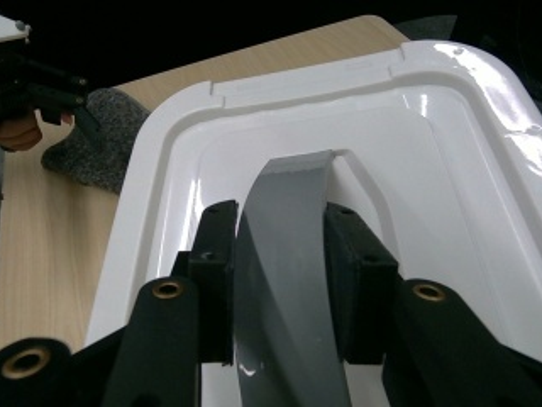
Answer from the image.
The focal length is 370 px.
Range to point <380, 87>, in centimetres?
~17.2cm
If I'm looking through this camera, how far away is point <243, 151>, in centimetres?
~16.7cm
Give an estimate of the distance between point <243, 151> and point <525, 314>. [centimetres]
~11.5cm
Compare the depth of point <9, 341> and point <525, 314>; which is closer to the camera?
Point <525, 314>
How much distance separates the camera from point <387, 102>, in centimetres?
~17.0cm
Need to know the nearer one: point <402, 368> or point <488, 282>.
Point <402, 368>
Length of the straight line joining point <402, 368> and point <387, 102>, in centimetres?
~13.3cm
